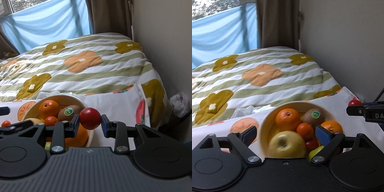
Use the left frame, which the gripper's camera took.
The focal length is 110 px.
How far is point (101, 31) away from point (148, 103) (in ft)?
3.658

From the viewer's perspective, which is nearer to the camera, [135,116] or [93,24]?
[135,116]

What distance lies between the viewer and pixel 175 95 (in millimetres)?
581

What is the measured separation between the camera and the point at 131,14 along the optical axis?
0.949 metres

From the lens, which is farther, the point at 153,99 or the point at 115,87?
the point at 115,87

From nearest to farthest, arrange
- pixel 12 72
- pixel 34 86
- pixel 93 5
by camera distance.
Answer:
1. pixel 34 86
2. pixel 12 72
3. pixel 93 5

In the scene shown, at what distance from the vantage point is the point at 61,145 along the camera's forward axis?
62 mm

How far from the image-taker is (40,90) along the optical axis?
0.613m

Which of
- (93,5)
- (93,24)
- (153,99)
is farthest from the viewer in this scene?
(93,24)

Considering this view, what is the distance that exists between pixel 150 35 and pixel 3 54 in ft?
6.731

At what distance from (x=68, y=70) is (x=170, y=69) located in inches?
29.32

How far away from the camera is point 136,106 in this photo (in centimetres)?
26.3

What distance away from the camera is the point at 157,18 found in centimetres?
58.7

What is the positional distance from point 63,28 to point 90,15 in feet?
1.366

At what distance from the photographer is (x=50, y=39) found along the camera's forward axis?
1.323 meters

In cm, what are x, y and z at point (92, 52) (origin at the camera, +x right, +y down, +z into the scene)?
(-2.2, -34.8, 83.9)

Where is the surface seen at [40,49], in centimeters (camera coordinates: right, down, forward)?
(-62.8, -53.1, 105.5)

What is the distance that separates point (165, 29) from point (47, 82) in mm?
906

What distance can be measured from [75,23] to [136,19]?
2.585 feet

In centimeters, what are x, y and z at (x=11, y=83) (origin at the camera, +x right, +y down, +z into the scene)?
(-75.7, -10.6, 77.5)

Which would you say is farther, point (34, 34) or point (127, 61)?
point (34, 34)

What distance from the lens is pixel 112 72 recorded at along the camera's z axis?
657 millimetres

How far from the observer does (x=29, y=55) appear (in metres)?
1.024
